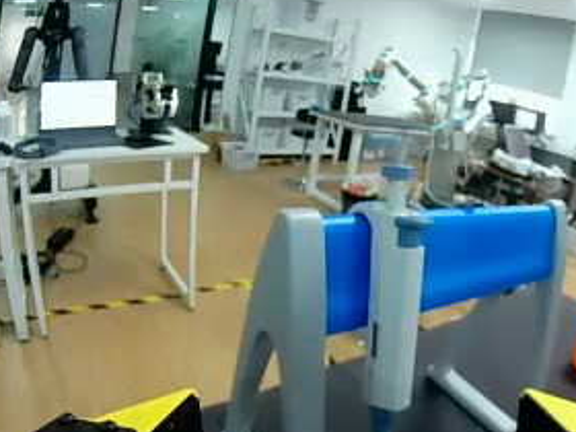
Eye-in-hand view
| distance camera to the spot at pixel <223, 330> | 6 feet |
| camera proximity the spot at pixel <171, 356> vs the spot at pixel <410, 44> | the spot at pixel <171, 356> |
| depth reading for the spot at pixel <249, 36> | 15 feet |
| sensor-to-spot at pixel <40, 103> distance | 5 feet |
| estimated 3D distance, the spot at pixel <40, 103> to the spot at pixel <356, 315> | 6 feet |
